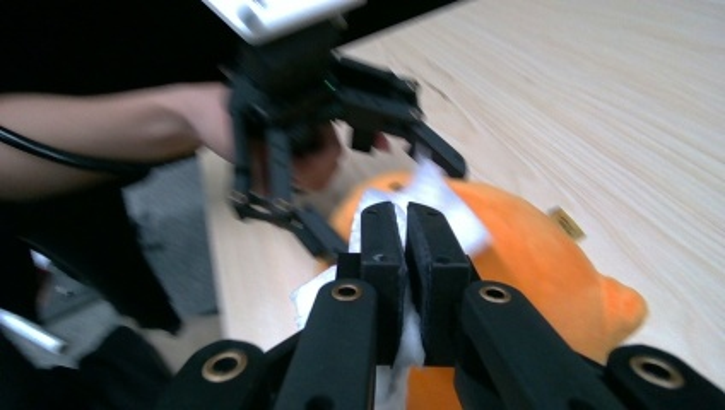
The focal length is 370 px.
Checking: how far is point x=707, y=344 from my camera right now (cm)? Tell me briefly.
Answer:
About 19.1 centimeters.
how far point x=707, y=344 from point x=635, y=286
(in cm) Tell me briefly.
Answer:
About 4.0 centimeters, straight-line.
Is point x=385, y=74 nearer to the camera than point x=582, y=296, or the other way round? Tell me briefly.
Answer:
That would be point x=582, y=296.
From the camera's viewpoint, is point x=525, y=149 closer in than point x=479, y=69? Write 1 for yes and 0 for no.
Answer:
1
